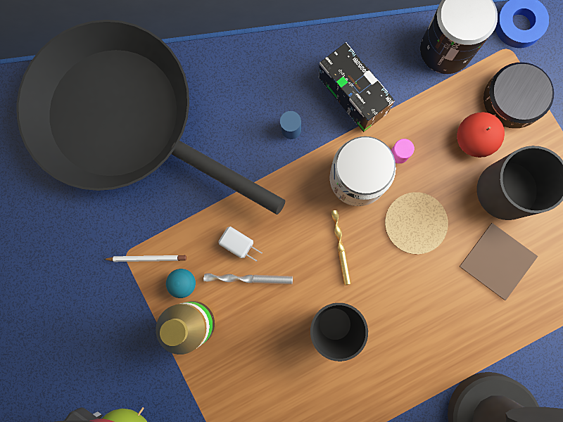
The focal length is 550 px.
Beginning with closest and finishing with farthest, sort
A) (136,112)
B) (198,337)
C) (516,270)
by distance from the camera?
(198,337) → (516,270) → (136,112)

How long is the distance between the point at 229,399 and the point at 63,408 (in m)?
0.23

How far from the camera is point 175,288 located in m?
0.73

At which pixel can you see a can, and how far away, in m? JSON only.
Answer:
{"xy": [457, 34], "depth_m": 0.676}

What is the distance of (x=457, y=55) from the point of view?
71.4cm

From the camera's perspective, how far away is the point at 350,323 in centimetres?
74.8

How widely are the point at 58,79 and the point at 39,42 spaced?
0.73 m

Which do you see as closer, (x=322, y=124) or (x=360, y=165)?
(x=360, y=165)

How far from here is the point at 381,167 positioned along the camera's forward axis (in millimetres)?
675

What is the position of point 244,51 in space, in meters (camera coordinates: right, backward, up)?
(-0.054, -0.801, 0.231)

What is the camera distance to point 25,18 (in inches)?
50.97

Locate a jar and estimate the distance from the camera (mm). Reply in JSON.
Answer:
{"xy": [362, 171], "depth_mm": 675}

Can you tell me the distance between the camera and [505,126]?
0.77 meters

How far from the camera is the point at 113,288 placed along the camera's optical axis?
2.532 ft

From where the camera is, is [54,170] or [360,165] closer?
[360,165]

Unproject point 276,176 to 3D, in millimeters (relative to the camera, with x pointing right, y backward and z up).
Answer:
(-7, -778, 49)

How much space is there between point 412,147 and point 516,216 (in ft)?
0.53

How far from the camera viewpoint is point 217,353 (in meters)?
0.76

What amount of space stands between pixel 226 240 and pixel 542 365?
0.45 m

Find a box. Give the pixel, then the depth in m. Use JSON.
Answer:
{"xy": [355, 87], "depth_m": 0.726}
